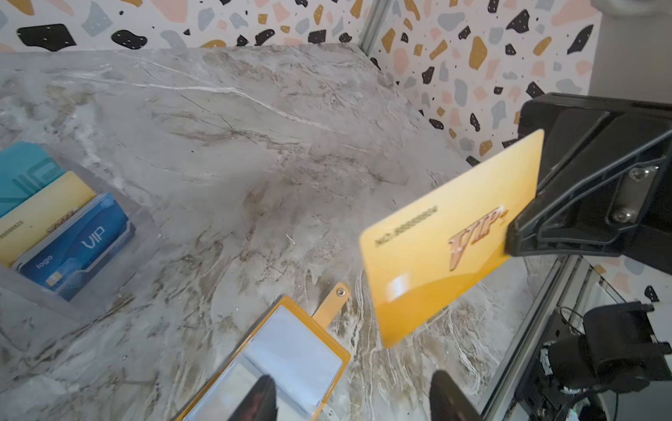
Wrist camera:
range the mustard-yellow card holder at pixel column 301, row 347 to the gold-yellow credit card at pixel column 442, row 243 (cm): 26
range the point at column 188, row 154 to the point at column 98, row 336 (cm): 23
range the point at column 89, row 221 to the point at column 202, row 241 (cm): 11
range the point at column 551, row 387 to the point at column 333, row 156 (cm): 47
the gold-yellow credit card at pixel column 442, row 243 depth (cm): 11
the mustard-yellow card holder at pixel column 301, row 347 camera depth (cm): 32
